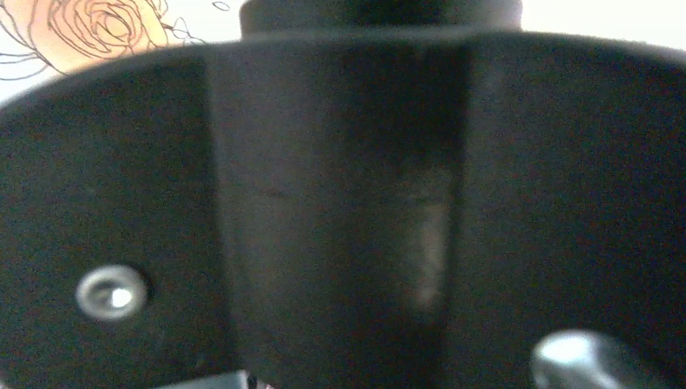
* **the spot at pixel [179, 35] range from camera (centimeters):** 9
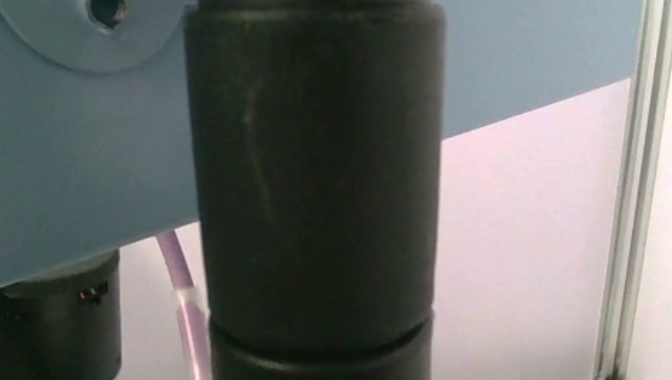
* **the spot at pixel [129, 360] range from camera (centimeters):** 75
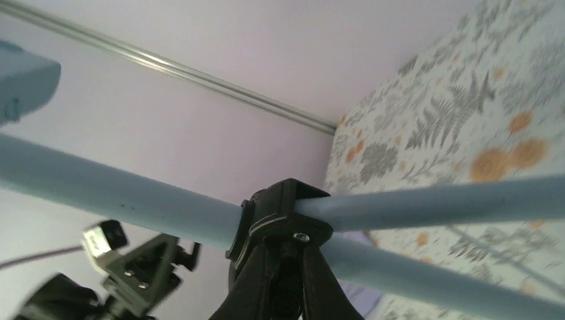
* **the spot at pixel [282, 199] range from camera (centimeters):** 10
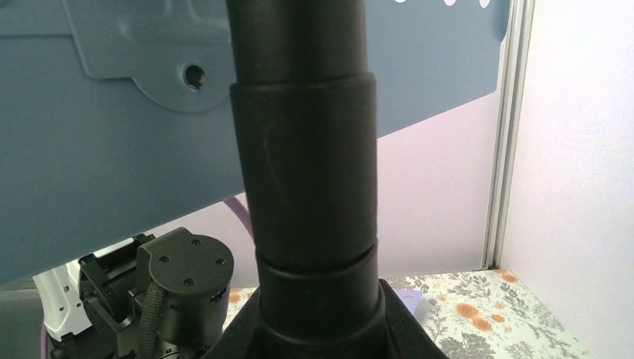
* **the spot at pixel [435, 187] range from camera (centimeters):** 75
